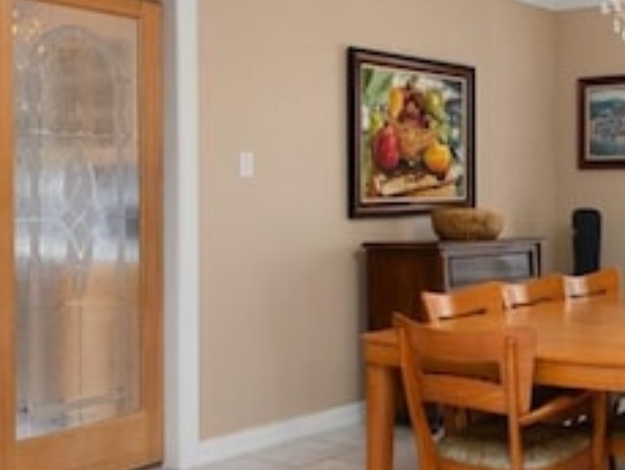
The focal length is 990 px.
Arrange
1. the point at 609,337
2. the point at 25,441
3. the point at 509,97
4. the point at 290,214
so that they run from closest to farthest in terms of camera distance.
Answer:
the point at 609,337 → the point at 25,441 → the point at 290,214 → the point at 509,97

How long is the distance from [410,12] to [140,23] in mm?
1702

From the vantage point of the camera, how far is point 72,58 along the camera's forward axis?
4.15 m

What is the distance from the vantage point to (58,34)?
4105 mm

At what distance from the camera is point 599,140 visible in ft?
20.6

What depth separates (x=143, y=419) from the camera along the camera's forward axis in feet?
14.7

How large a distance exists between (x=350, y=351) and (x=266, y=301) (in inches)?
25.5

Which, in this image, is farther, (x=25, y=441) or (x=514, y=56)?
(x=514, y=56)

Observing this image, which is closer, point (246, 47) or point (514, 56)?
point (246, 47)

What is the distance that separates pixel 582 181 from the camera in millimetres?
6420

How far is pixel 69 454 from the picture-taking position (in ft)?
13.9

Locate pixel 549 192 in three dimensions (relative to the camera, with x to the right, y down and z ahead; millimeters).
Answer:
(1597, -283, 6495)

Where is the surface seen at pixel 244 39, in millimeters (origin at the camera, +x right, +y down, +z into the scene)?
(-296, -897, 4642)

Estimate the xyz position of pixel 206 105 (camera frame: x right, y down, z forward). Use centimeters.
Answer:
(-45, -57, 450)

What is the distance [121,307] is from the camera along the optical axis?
4415 millimetres

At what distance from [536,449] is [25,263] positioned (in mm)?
2180

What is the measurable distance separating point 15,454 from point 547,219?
3.69m

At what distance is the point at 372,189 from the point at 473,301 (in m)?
1.74

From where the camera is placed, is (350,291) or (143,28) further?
(350,291)

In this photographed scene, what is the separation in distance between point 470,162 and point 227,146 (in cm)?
179

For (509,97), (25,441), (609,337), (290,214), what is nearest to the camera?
(609,337)

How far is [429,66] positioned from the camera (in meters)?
5.51

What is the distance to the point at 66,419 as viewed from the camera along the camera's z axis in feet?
13.9
